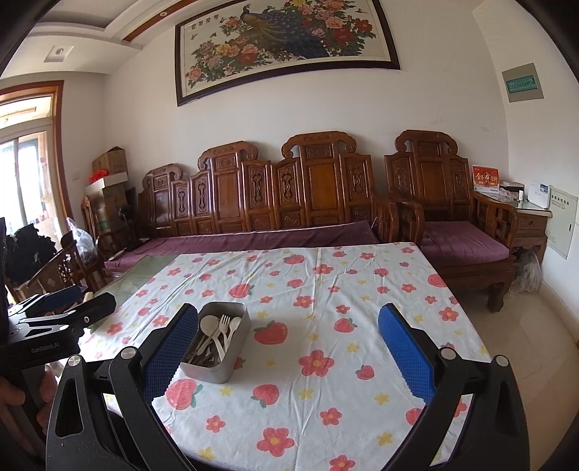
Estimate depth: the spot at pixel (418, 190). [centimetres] 131.4 centimetres.
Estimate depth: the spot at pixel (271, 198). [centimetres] 155.5 centimetres.
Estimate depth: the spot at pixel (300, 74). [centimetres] 127.2 centimetres.
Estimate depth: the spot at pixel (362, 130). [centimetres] 135.5 centimetres.
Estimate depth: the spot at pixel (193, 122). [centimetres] 154.2 centimetres.
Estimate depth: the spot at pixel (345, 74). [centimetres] 121.5 centimetres.
